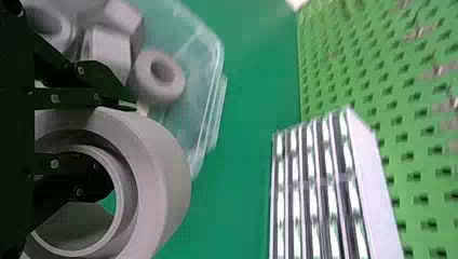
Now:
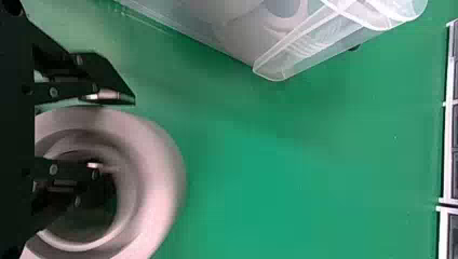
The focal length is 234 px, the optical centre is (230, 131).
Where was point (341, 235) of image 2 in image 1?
out of view
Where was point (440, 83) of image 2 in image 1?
[267, 177]
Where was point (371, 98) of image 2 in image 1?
[215, 194]
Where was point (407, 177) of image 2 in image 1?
[242, 249]
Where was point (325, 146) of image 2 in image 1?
[177, 235]
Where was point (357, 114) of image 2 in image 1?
[203, 207]
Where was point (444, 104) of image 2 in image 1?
[270, 191]
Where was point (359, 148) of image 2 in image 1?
[204, 233]
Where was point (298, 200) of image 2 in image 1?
out of view
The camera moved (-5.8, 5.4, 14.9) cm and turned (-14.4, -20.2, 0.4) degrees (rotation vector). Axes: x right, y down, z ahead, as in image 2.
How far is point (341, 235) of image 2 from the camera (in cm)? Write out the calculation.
In image 1: out of view, so can't triangulate
Depth ≈ 27.6 cm
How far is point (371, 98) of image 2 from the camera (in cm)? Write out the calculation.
In image 1: (215, 194)
Lens distortion: small
With the camera's turn undone = (215, 194) rotated by (14.4, 20.2, -0.4) degrees = (299, 134)
Disparity in x = 299 - 371 = -72 px
Pixels from centre = 299 - 230 = 69 px
Depth = (focal length * move right - pixels from centre * move ahead) / disparity = (234 * (-5.8) - 69 * 14.9) / (-72) = (-1357.2 - 1028.1) / (-72) = -2385.3 / (-72) = 33.1 cm
